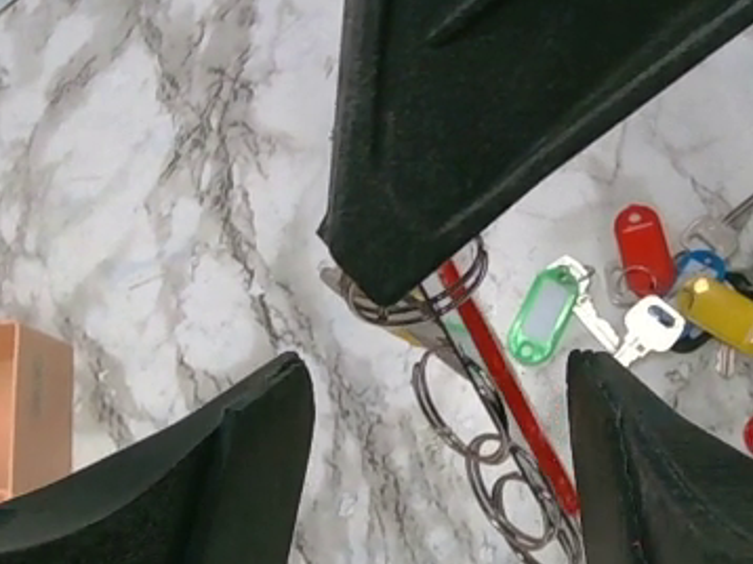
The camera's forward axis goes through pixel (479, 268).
from the fingertips to the green tag, what's the x, y, z offset in m? axes are x right, y down, z forward.
[0.038, 0.005, 0.241]
From the gripper's fingertips, what is the position of the yellow key, in m? Axes: x right, y down, z forward.
[0.111, -0.002, 0.219]
